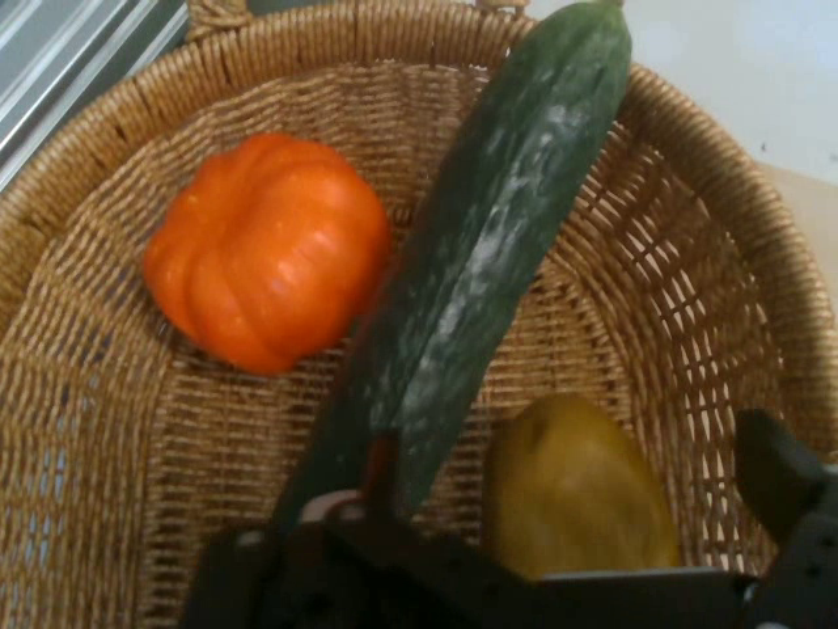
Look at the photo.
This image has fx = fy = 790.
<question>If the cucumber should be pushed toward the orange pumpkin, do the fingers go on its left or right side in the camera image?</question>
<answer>right</answer>
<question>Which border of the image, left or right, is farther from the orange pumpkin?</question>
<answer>right</answer>
